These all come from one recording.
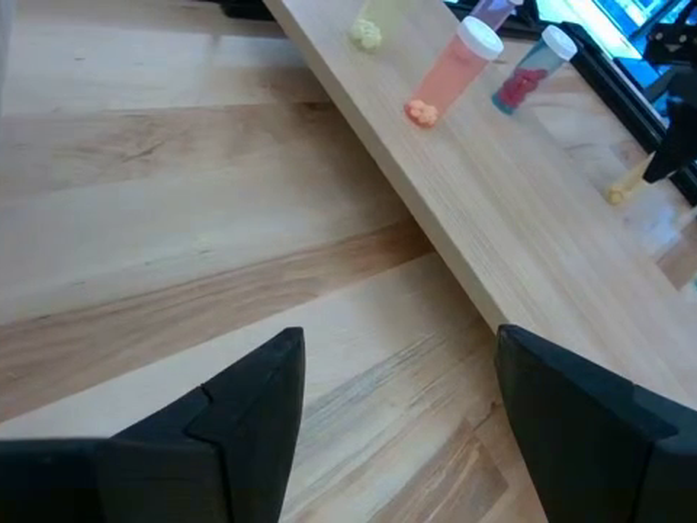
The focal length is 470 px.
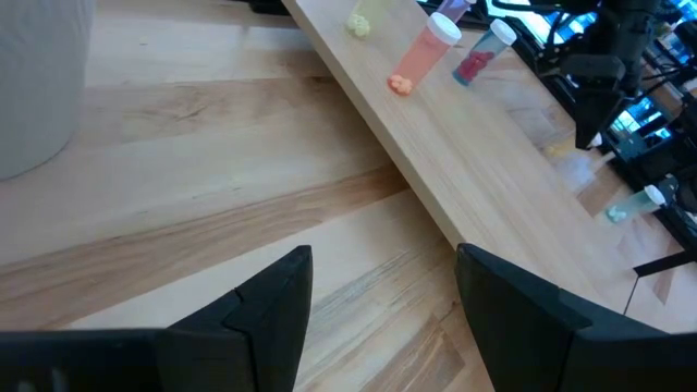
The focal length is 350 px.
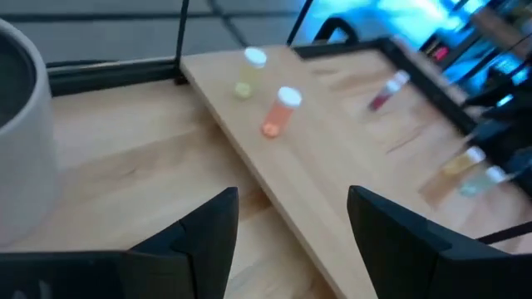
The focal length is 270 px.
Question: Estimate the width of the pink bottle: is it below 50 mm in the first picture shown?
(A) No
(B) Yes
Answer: B

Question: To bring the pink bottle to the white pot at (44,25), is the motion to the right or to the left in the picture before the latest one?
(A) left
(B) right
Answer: A

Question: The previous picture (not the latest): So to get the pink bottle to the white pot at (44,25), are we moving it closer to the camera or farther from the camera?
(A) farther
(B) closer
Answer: B

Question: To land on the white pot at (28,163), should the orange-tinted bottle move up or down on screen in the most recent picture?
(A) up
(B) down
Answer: B

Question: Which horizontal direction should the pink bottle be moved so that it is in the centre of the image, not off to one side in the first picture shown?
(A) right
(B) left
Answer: B

